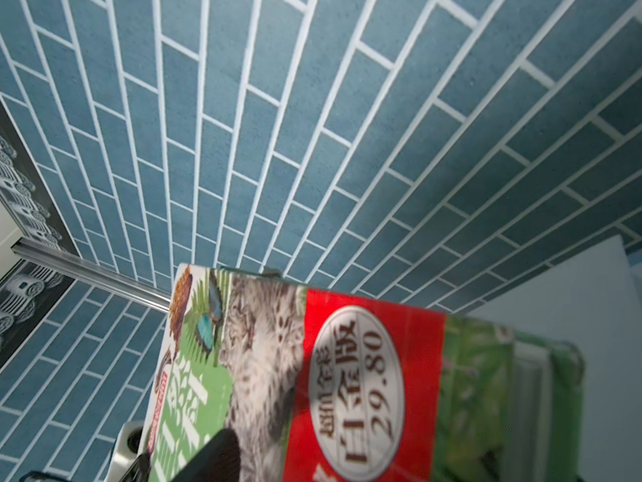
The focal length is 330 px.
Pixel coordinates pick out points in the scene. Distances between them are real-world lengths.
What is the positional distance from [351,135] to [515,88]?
0.161 m

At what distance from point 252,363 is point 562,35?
0.302 m

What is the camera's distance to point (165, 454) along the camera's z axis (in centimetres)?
18.5

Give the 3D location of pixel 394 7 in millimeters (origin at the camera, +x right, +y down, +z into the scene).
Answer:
(60, -172, 261)

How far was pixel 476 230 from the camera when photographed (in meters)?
0.397

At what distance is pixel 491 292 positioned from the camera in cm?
47.8

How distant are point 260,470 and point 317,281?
0.509 meters

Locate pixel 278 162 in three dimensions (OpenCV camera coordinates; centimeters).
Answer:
(-4.7, -8.9, 42.0)

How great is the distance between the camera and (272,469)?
3.68 inches

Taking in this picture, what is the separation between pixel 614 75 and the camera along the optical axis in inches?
9.32

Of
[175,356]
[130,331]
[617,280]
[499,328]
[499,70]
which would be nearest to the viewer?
[499,328]

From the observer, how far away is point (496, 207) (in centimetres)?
36.1

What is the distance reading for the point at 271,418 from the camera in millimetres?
100

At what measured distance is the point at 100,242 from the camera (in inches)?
29.05

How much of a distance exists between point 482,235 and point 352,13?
27.5cm

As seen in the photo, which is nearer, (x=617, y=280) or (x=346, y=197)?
(x=617, y=280)

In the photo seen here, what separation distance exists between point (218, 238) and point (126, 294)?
38.3 cm

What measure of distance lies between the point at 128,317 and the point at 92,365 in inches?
4.34

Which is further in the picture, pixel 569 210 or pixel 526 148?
pixel 569 210

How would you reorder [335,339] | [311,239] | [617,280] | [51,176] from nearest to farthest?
1. [335,339]
2. [617,280]
3. [311,239]
4. [51,176]

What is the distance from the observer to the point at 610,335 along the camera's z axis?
0.389ft

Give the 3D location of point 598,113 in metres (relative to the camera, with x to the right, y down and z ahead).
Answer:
(0.241, -0.104, 0.259)

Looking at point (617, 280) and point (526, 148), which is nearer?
point (617, 280)
